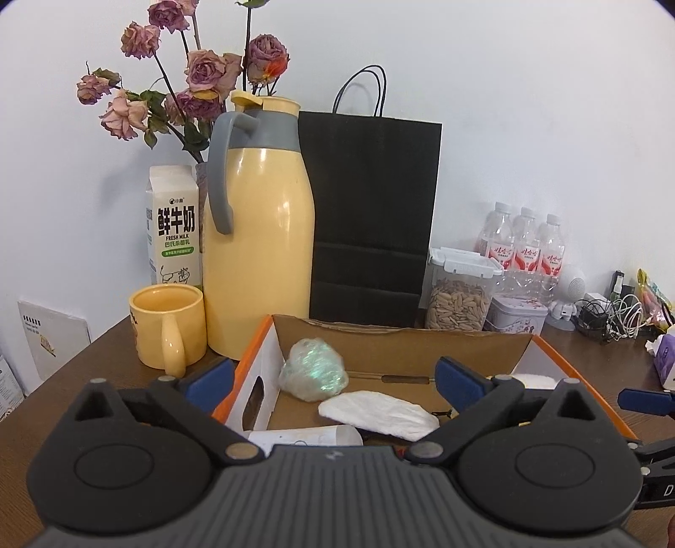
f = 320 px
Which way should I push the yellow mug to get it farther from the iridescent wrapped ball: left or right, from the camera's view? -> left
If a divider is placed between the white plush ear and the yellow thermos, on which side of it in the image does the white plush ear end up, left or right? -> right
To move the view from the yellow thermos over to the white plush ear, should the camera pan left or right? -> right
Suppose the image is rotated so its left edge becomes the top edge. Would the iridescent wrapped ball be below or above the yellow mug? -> below
